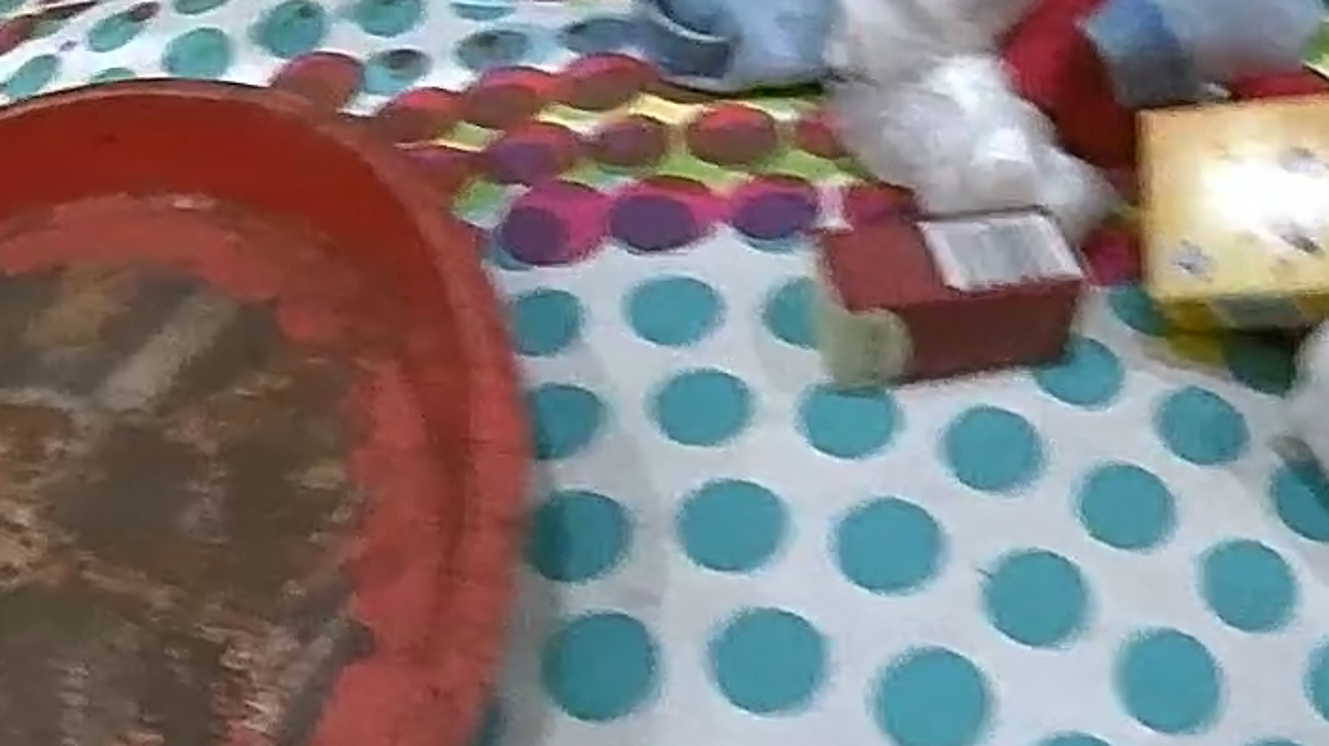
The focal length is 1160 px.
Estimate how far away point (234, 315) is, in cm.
29.3
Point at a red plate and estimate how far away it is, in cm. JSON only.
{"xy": [40, 549], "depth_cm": 25.0}
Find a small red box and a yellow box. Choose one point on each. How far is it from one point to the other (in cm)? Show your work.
Small red box: at (962, 294), depth ~ 25.8 cm
Yellow box: at (1286, 210), depth ~ 25.0 cm
Offset across the image ~ 8.4 cm
Depth offset = 25.8 - 25.0 = 0.8 cm
Straight-line distance = sqrt(offset across the image**2 + depth offset**2) = sqrt(8.4**2 + 0.8**2) = 8.4 cm
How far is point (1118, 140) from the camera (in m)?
0.323
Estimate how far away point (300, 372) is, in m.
0.281
